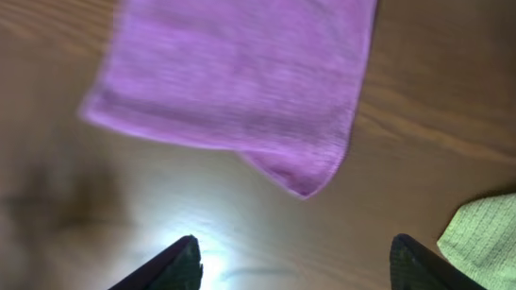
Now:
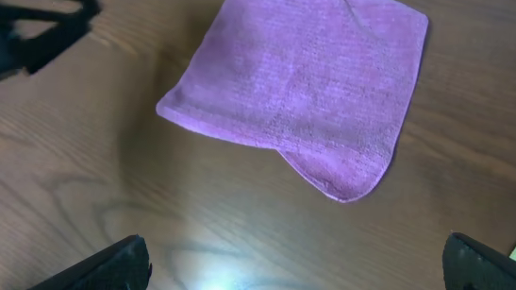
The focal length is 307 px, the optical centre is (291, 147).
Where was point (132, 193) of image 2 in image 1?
[84, 206]
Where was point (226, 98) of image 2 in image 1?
[166, 91]
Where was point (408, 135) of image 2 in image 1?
[362, 116]
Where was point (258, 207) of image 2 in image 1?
[221, 205]
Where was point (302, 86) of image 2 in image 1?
[247, 71]
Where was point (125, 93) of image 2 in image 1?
[43, 94]
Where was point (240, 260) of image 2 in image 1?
[212, 257]
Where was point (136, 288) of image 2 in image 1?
on the gripper
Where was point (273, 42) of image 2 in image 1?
[207, 17]
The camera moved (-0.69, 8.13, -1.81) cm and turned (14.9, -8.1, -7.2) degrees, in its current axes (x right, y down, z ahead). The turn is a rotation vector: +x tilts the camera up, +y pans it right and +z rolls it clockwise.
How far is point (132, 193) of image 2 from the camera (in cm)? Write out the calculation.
Match in image 1: (84, 206)
Lens distortion: small
Corrected for the turn = (84, 206) rotated by (-14.9, 8.1, 7.2) degrees = (119, 261)
Shift in y = 261 - 193 = 68 px
Pixels from centre = 261 - 147 = 114 px
Depth = (focal length * move down - pixels from centre * move ahead) / shift = (307 * 8.13 - 114 * (-1.81)) / 68 = (2495.91 - (-206.34)) / 68 = 2702.25 / 68 = 39.7 cm
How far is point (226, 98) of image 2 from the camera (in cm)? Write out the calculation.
Match in image 1: (166, 91)
Lens distortion: small
Corrected for the turn = (166, 91) rotated by (-14.9, 8.1, 7.2) degrees = (219, 160)
Shift in y = 160 - 98 = 62 px
Pixels from centre = 160 - 147 = 13 px
Depth = (focal length * move down - pixels from centre * move ahead) / shift = (307 * 8.13 - 13 * (-1.81)) / 62 = (2495.91 - (-23.53)) / 62 = 2519.44 / 62 = 40.6 cm
